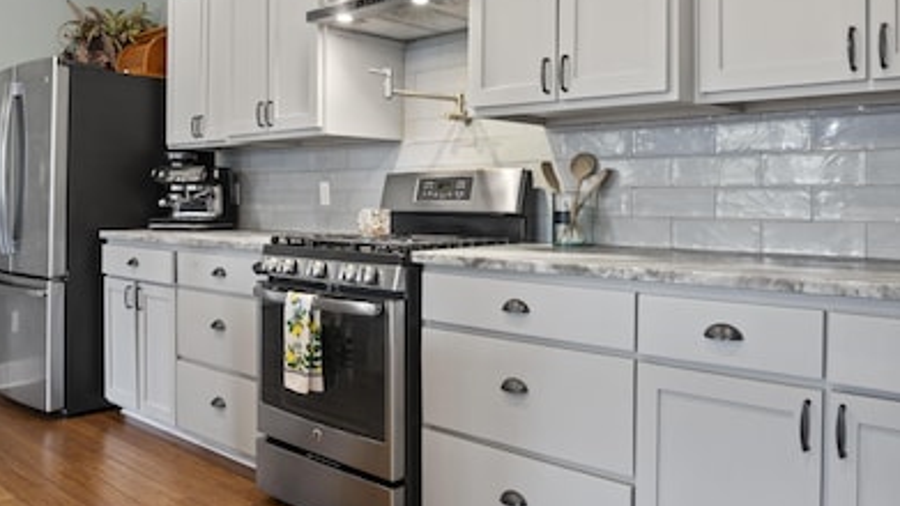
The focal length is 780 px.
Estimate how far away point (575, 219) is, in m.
2.728
